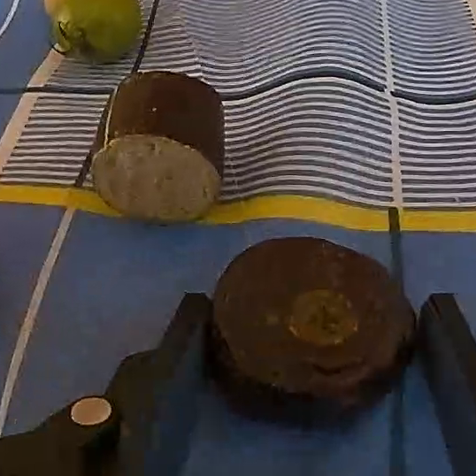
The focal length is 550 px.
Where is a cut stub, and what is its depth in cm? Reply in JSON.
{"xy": [158, 161], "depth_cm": 12.5}
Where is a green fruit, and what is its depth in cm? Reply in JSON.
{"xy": [95, 13], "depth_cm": 17.3}
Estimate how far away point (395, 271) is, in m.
0.131
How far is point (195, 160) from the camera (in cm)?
12.7
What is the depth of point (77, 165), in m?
0.155
